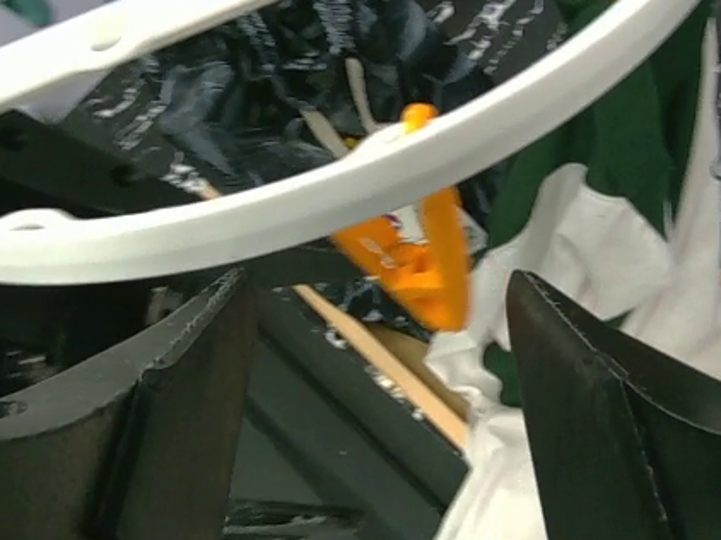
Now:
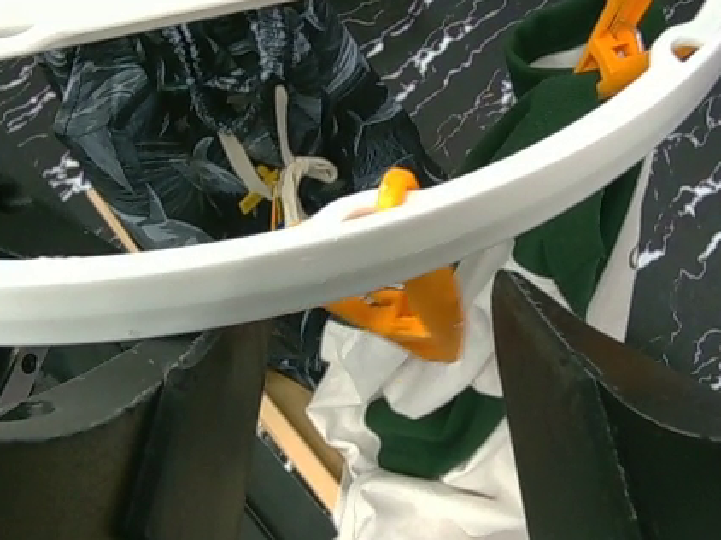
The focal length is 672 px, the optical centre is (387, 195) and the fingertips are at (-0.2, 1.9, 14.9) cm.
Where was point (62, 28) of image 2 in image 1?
[149, 35]
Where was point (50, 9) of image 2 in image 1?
[136, 20]
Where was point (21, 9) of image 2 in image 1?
[114, 24]
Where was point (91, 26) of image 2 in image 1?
[171, 29]
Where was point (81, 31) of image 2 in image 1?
[163, 34]
